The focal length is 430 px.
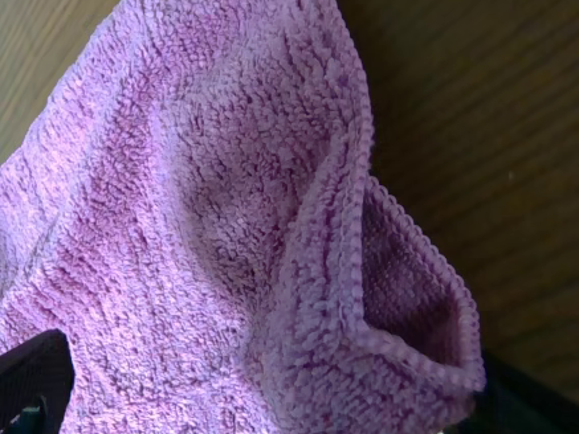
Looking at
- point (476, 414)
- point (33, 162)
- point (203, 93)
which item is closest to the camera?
point (476, 414)

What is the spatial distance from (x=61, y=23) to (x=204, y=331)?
0.149 metres

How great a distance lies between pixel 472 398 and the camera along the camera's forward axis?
8.1cm

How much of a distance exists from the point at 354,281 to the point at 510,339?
0.123ft

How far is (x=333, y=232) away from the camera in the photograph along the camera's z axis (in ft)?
0.285

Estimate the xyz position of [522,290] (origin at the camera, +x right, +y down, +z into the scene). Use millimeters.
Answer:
(47, 15, 91)

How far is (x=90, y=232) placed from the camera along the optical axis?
14.5cm

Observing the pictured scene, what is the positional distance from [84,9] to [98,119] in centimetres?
5.9

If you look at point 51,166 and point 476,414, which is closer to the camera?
point 476,414

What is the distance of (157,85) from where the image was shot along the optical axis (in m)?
0.130

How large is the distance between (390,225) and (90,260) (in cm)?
11.0

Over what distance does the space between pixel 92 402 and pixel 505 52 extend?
173 millimetres

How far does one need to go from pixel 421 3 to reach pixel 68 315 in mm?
157

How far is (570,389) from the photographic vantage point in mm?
88

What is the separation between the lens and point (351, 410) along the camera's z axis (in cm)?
8.2

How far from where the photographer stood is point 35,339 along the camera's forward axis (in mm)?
81

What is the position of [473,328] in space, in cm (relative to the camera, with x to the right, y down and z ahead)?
(3.5, 2.1, 8.6)

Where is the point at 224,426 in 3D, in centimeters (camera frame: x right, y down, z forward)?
(-1.9, 6.1, 12.4)

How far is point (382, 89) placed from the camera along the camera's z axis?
10.4 centimetres

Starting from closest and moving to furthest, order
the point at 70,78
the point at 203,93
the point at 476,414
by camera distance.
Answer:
the point at 476,414 → the point at 203,93 → the point at 70,78

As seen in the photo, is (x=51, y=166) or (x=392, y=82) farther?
(x=51, y=166)

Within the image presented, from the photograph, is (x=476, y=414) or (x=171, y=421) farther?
(x=171, y=421)

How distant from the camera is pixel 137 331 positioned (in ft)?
0.472
